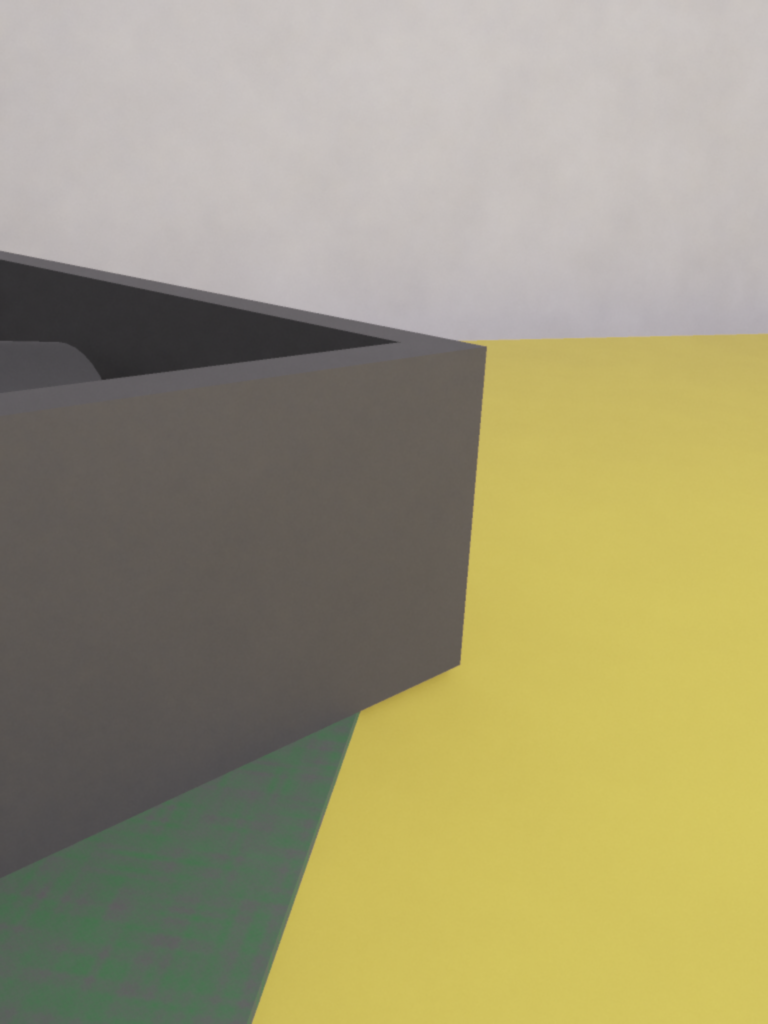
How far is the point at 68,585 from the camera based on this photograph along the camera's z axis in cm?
17.1

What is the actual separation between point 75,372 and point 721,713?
17.6 cm

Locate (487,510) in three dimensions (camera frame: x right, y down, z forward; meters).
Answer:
(0.036, -0.001, 0.380)

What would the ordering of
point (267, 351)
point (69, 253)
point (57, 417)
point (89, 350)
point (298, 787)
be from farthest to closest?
point (69, 253) > point (89, 350) > point (267, 351) > point (298, 787) > point (57, 417)

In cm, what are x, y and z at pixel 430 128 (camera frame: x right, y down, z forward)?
(3.2, -26.1, 74.6)

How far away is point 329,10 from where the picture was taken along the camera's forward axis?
69.4 centimetres

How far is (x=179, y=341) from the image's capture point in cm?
28.5

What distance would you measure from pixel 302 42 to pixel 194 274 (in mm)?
160

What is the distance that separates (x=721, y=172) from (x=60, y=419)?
31.65 inches

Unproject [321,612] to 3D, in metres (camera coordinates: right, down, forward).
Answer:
(-0.012, 0.020, 0.216)

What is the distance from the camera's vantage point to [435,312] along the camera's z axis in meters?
0.791

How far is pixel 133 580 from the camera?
180 mm

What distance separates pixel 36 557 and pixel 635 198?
752mm

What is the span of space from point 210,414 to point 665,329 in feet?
2.482

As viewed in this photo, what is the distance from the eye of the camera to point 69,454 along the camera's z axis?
165mm

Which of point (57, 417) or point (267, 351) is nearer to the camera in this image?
point (57, 417)

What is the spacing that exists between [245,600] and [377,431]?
0.043m

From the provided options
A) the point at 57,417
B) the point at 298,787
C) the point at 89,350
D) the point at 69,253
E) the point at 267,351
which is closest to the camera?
the point at 57,417

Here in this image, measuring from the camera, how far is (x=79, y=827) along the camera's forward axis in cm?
18.5

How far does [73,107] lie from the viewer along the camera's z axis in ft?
2.128

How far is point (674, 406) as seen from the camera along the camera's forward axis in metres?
0.561

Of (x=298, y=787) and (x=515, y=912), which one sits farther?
(x=298, y=787)
